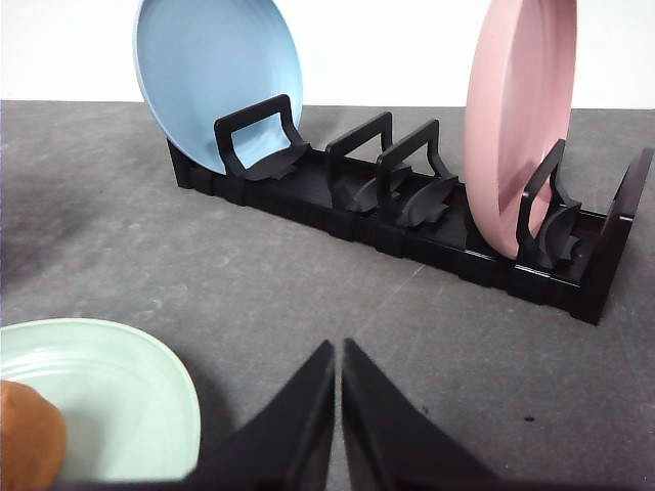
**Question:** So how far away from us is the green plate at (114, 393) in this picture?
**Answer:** 0.257 m

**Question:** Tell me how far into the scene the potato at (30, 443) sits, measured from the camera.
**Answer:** 0.194 m

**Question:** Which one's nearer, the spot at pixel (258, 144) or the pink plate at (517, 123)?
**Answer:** the pink plate at (517, 123)

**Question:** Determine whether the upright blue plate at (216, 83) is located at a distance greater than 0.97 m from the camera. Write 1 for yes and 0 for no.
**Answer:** 0

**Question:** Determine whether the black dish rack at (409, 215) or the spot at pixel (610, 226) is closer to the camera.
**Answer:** the spot at pixel (610, 226)

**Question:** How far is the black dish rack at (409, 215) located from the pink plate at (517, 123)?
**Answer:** 0.107 m

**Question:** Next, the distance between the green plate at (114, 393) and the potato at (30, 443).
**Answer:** 0.063 m

